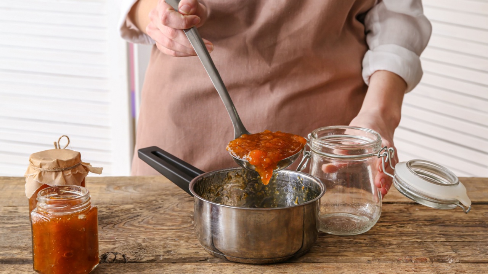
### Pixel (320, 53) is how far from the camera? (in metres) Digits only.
1.102

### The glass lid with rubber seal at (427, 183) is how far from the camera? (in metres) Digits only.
0.789

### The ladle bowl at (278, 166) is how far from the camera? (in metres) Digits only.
0.909

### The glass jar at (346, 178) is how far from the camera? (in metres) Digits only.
0.902

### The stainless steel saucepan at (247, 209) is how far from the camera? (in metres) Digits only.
0.779

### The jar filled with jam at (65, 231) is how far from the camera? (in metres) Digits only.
0.778

